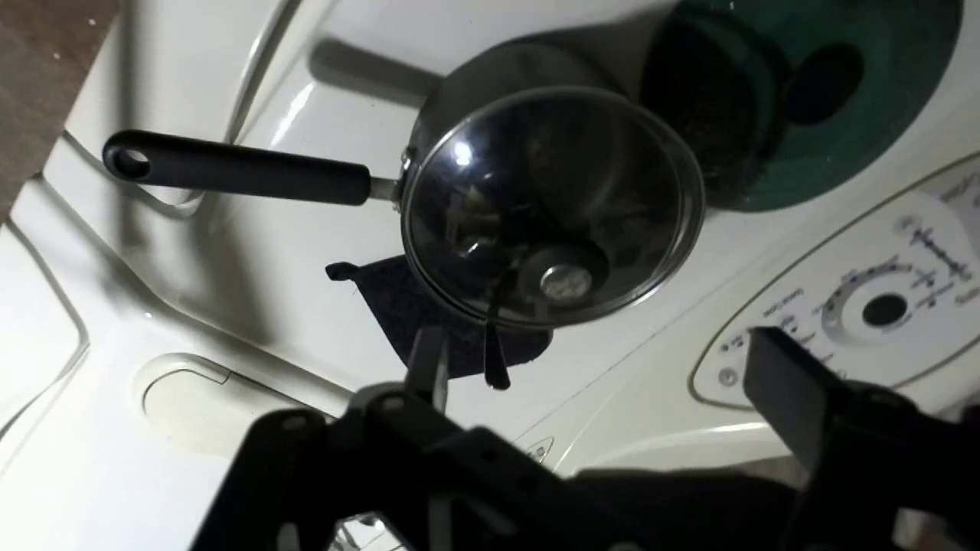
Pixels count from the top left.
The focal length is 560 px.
Prompt: Give your best guess for how wide the lid seen at (553, 216) is.
Response: 19.5 cm

Prompt: Depth estimate for the lid seen at (553, 216), please.
Response: 36.0 cm

